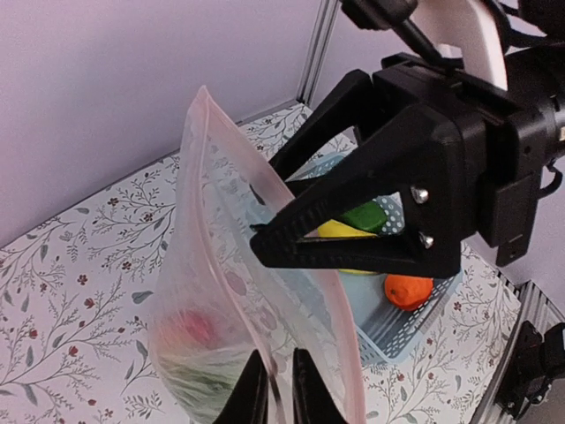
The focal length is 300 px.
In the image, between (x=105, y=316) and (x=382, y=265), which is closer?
(x=382, y=265)

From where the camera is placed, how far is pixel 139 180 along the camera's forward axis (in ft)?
1.624

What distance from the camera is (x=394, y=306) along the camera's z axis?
43.7 cm

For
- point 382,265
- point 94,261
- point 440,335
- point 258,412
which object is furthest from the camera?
point 440,335

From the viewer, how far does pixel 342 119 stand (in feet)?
0.418

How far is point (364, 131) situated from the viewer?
13.1 centimetres

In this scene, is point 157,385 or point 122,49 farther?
point 122,49

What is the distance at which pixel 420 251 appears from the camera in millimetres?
109

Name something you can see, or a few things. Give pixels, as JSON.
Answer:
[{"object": "zipper", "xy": [236, 132]}]

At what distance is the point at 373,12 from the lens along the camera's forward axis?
0.087 metres

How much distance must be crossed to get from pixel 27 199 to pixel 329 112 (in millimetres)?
496

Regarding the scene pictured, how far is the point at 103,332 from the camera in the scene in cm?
33.7

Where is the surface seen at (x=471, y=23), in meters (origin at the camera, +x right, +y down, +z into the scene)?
(0.072, -0.069, 0.082)

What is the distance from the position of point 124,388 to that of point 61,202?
1.074ft

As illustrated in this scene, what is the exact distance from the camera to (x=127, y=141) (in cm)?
47.0

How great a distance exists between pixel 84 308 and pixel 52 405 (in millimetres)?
151

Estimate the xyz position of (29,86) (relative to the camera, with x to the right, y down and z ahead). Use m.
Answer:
(-0.322, -0.158, 0.273)

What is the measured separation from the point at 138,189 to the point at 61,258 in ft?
0.586
